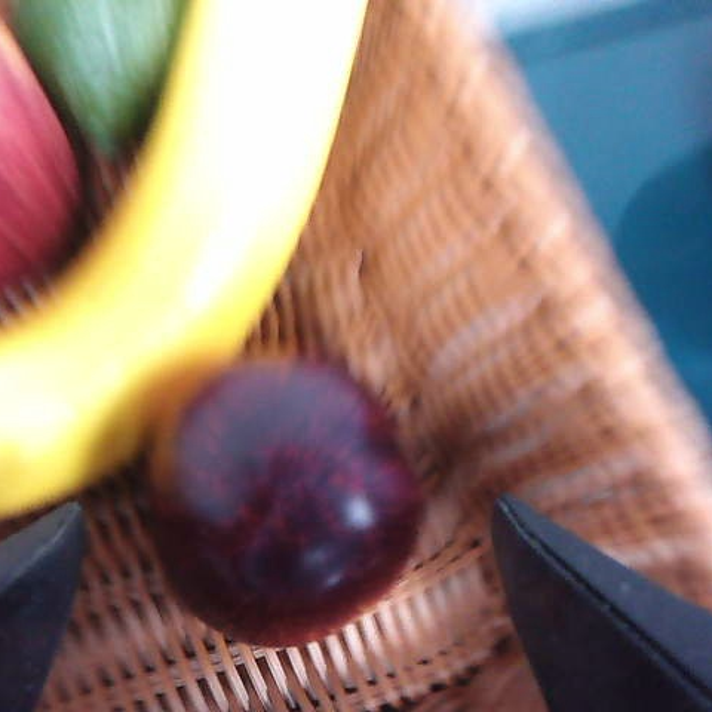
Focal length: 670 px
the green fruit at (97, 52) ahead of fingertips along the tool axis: 7 cm
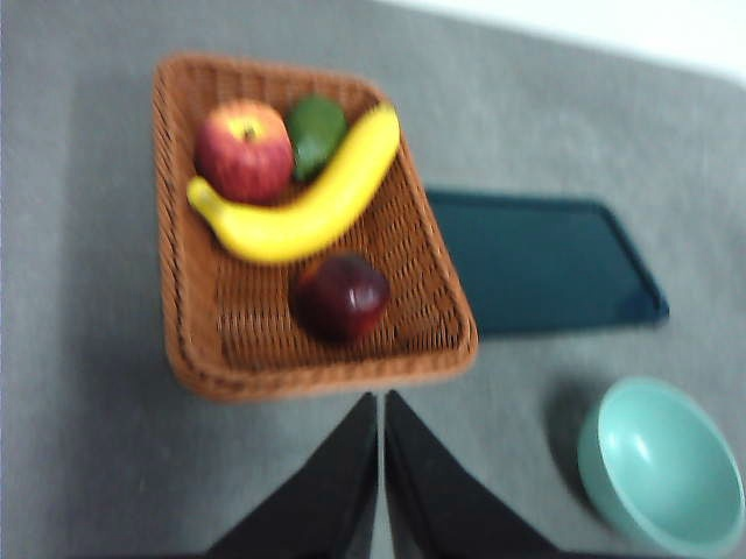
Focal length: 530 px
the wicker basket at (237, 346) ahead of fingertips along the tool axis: 21 cm
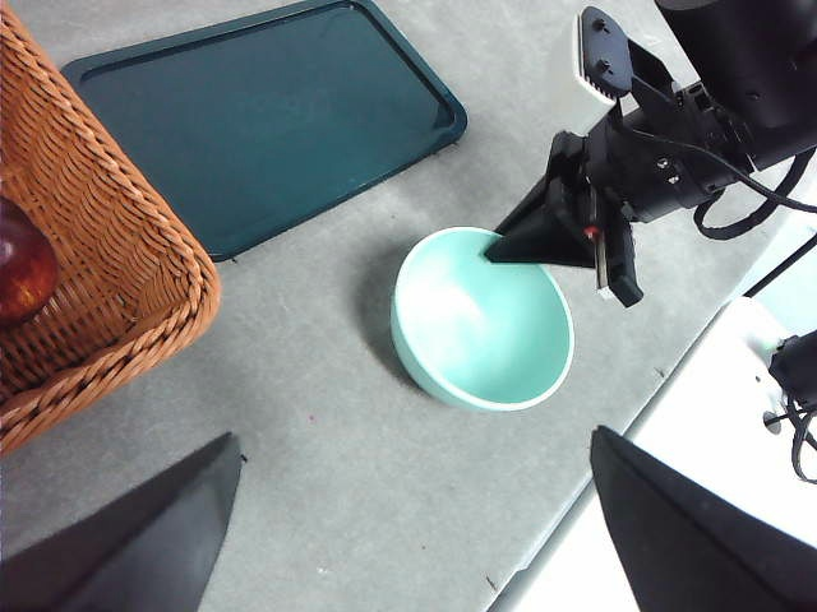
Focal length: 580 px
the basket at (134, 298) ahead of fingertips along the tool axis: 19 cm
